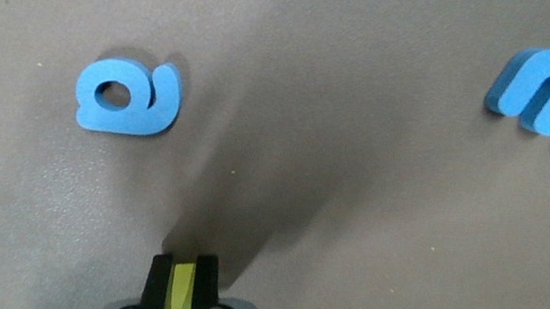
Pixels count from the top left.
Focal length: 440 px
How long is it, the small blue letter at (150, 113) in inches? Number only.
1.3

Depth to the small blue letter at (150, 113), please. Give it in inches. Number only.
5.5

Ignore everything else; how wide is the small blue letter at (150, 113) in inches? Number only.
0.9

